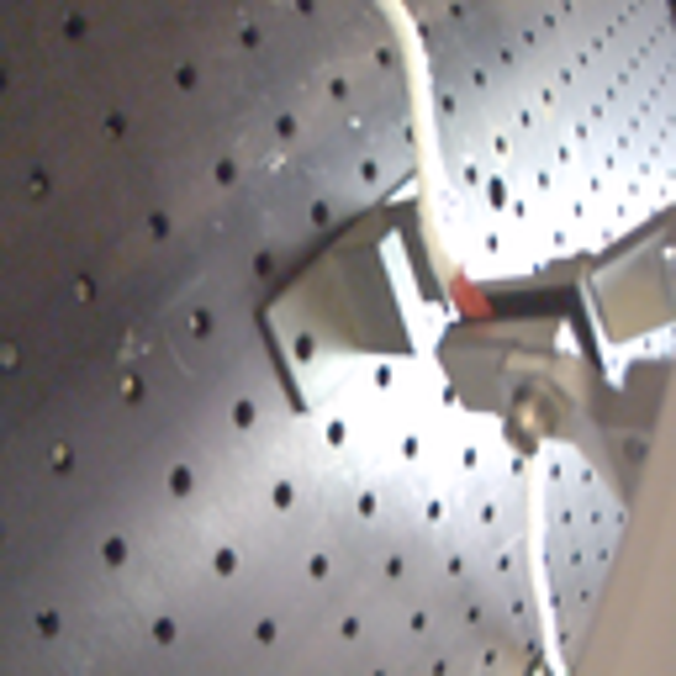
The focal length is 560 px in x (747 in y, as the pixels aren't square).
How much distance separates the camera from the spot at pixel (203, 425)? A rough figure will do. The distance between the lens and the spot at pixel (203, 425) is 0.16 metres.
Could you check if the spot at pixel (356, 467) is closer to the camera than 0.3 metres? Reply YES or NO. YES
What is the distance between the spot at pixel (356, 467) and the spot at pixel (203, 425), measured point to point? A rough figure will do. From the spot at pixel (356, 467) to the spot at pixel (203, 425) it is 0.06 metres.
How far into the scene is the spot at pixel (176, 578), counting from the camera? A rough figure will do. Measured from the camera, the spot at pixel (176, 578) is 0.16 metres away.
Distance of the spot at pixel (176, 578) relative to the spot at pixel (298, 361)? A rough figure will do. A straight line from the spot at pixel (298, 361) to the spot at pixel (176, 578) would be 0.06 metres long.
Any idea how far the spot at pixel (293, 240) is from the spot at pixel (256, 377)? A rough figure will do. The actual distance between the spot at pixel (293, 240) and the spot at pixel (256, 377) is close to 0.04 metres.
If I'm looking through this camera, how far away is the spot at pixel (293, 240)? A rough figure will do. By my estimate, the spot at pixel (293, 240) is 0.18 metres from the camera.
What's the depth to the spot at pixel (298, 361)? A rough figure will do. The depth at the spot at pixel (298, 361) is 0.18 metres.
